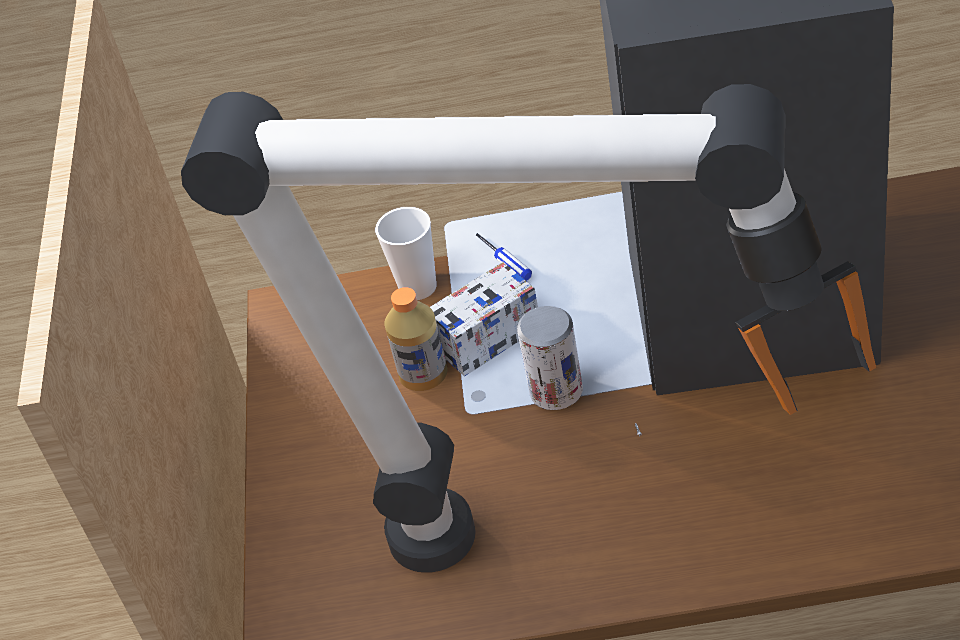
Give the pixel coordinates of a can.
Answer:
(550, 357)

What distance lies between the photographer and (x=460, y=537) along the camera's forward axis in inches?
72.08

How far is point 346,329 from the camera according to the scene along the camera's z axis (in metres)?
1.611

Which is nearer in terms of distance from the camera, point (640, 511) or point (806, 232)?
point (806, 232)

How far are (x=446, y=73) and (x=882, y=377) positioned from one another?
208.3cm

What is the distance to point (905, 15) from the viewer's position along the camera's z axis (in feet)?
12.254

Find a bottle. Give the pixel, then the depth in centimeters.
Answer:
(415, 342), 197.9 centimeters

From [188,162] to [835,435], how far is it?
854 mm

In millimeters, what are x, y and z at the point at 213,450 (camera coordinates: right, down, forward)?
(-340, 166, 2081)

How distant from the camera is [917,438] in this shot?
187.4 centimetres

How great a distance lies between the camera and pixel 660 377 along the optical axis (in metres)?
1.953

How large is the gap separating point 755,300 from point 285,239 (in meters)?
0.608

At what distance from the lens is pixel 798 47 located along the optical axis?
63.71 inches

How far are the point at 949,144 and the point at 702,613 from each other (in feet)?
6.343

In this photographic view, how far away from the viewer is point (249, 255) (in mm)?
3499

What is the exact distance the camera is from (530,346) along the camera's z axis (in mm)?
1905

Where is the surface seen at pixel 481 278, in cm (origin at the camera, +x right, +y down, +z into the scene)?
(0.2, -5.2, 205.9)

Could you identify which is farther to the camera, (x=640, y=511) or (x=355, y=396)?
(x=640, y=511)

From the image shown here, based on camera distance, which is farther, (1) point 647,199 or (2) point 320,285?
(1) point 647,199
